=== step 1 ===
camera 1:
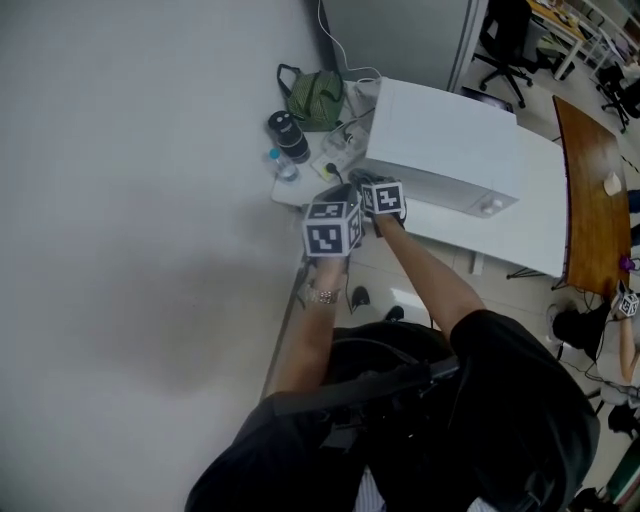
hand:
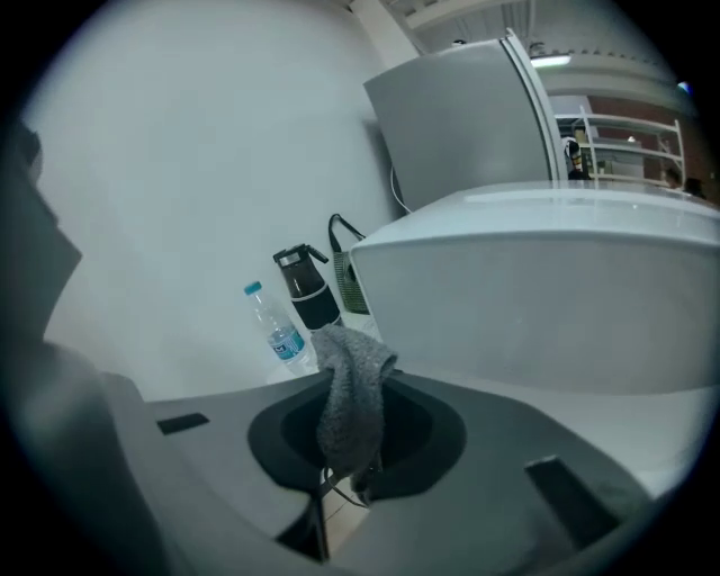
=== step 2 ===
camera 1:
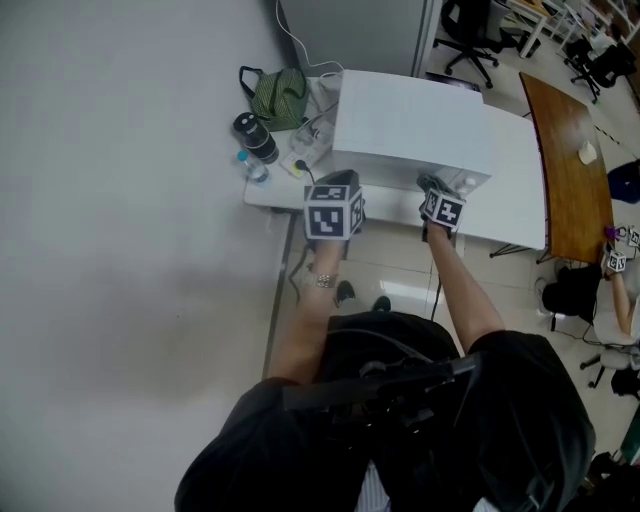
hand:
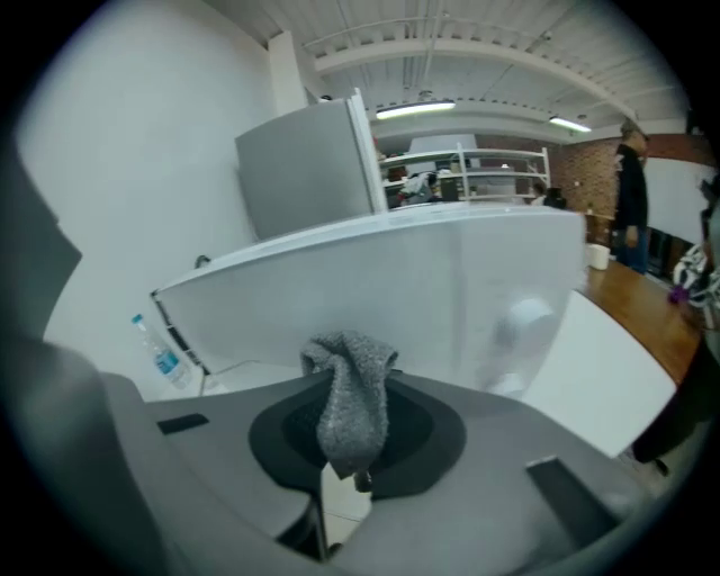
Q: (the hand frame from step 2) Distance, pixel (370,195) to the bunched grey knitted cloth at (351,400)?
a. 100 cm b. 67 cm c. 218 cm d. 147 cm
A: b
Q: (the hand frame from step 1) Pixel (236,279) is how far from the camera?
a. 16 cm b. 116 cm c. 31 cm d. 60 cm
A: c
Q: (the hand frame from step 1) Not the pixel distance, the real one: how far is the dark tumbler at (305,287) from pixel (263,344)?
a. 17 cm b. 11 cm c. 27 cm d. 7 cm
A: a
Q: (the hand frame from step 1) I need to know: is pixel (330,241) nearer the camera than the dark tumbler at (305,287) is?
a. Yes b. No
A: b
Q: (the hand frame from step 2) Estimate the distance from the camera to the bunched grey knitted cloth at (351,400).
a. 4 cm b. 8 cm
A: b
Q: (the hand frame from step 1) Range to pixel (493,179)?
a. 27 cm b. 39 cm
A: b
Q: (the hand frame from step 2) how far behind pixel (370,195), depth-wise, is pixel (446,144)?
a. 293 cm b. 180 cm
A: b
